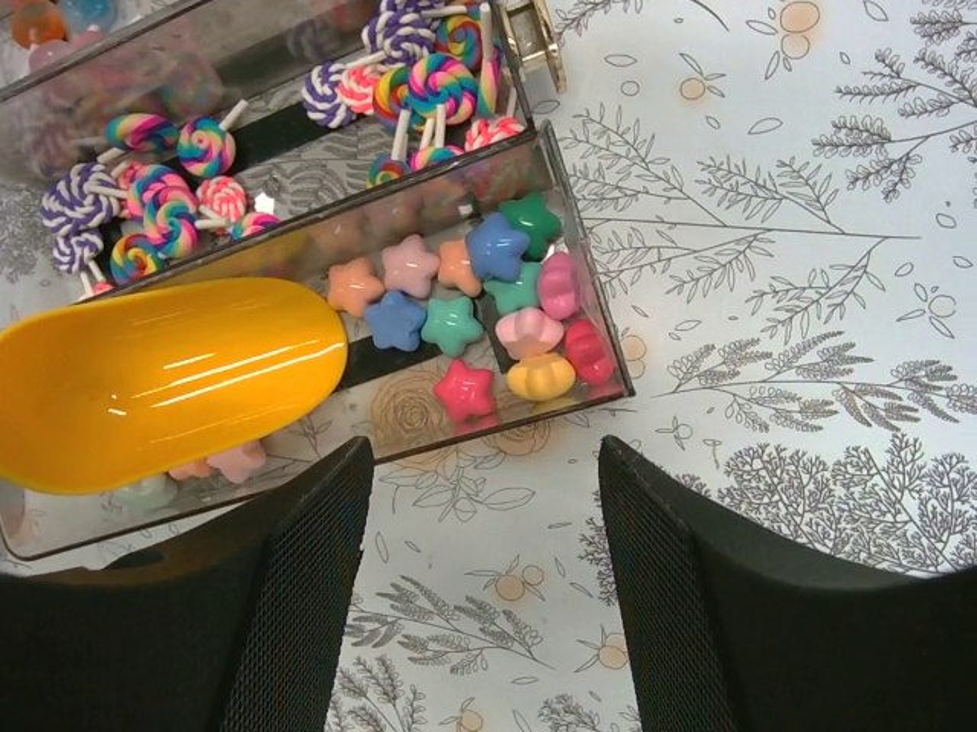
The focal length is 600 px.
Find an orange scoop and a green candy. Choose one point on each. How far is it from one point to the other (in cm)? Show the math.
Orange scoop: pixel (130, 388), depth: about 21.1 cm
Green candy: pixel (527, 214), depth: about 21.5 cm
Gap across the image: about 15.4 cm
Depth gap = 21.5 - 21.1 = 0.4 cm
Total distance = sqrt(gap across the image^2 + depth gap^2) = sqrt(15.4^2 + 0.4^2) = 15.4 cm
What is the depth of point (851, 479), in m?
0.214
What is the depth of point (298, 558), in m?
0.093
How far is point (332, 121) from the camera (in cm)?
23.7
